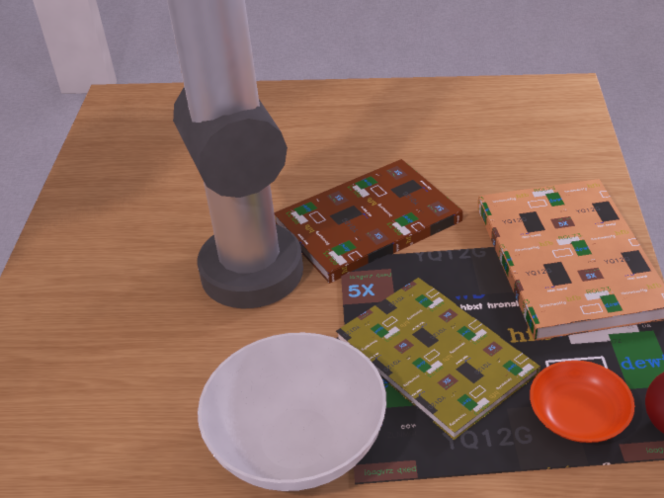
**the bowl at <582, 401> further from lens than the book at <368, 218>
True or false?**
False.

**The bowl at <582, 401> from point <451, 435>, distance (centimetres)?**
I'd say 13.7 centimeters.

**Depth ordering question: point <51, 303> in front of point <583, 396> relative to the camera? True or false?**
False.

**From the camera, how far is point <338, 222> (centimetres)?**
Somewhere near 109.0 centimeters.

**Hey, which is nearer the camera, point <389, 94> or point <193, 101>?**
Point <193, 101> is closer to the camera.

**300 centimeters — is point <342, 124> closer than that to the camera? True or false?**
True.

